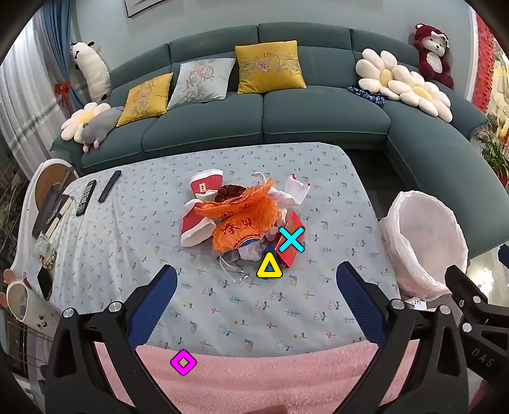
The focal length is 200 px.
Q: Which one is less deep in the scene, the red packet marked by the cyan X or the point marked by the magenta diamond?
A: the point marked by the magenta diamond
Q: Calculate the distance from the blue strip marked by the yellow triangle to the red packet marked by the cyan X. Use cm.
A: 5.9 cm
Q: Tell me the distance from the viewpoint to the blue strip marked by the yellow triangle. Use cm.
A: 32.2 cm
